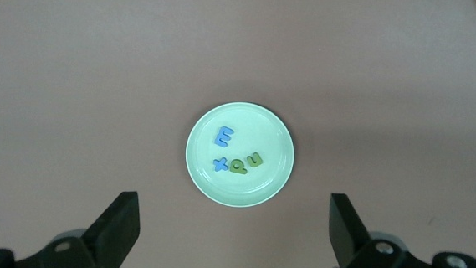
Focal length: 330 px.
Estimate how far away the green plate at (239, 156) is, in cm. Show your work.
Real size ≈ 20.0 cm
Edges: (186, 154), (294, 154)
Size in the image = 294 − 186 = 108 px
Distance from the camera = focal length × real size ÷ size in the image = 330 × 20.0 ÷ 108 = 61.1 cm
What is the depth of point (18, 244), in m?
0.639
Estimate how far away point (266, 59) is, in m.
0.604
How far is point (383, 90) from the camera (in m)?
0.612
